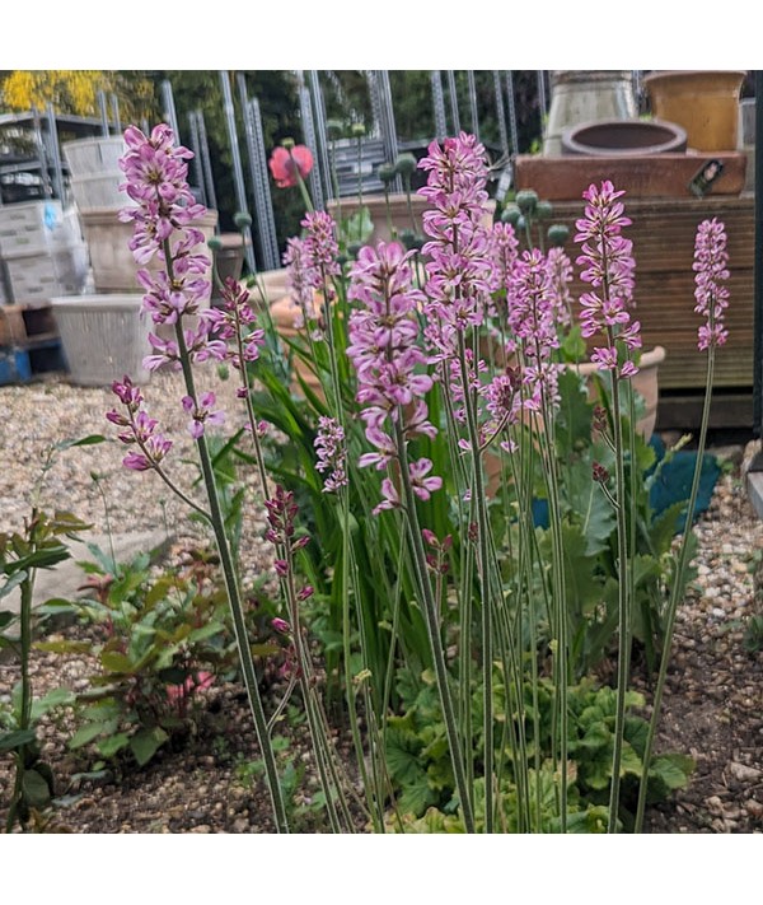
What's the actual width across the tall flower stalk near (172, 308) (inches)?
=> 3.7 in.
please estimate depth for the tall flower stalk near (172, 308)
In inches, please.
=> 46.4 in.
